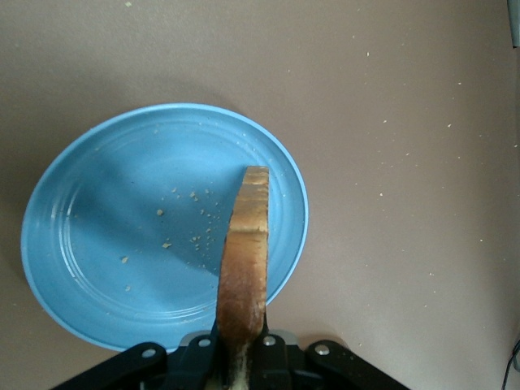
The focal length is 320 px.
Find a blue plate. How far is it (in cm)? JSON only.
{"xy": [128, 211], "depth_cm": 21.9}
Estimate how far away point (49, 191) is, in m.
0.184
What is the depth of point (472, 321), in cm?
52.2
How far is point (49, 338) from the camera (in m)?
0.240
